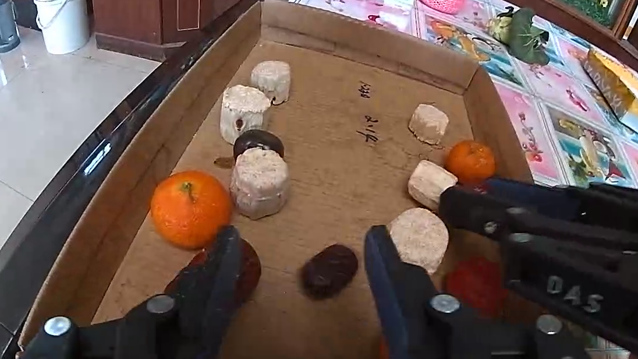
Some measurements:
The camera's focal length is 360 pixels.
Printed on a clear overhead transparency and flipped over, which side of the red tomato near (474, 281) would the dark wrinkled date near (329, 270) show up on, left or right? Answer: right
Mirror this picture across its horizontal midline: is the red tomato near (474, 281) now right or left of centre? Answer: right
